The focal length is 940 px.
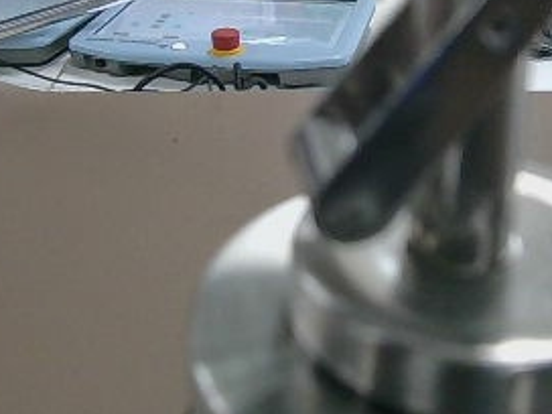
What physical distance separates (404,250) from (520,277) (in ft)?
0.065

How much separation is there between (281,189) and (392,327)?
398 mm

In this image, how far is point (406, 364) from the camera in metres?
0.147

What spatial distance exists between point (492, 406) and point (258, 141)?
46.3 cm

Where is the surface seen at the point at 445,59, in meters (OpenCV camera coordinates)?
(0.025, -0.022, 0.138)

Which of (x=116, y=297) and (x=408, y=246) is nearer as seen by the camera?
(x=408, y=246)

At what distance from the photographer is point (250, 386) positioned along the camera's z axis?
0.521 feet

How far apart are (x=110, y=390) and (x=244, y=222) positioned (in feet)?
0.467

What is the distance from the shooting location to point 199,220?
0.517 m

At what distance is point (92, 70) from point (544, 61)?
18.39 inches

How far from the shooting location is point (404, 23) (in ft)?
0.482

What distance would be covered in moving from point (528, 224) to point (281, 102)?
49.1 cm

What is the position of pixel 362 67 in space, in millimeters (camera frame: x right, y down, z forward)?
(15, -24, 159)

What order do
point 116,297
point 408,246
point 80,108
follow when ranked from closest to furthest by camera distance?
point 408,246 < point 116,297 < point 80,108

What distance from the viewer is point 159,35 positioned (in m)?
0.981

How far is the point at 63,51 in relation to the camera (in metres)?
1.006

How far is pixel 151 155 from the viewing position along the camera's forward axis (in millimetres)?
585

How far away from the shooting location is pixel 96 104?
2.144 feet

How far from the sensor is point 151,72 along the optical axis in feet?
3.096

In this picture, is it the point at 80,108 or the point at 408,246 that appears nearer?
the point at 408,246

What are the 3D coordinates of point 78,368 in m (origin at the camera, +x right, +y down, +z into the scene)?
(-0.084, 0.069, 0.416)

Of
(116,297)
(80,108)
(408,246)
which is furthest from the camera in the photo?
(80,108)
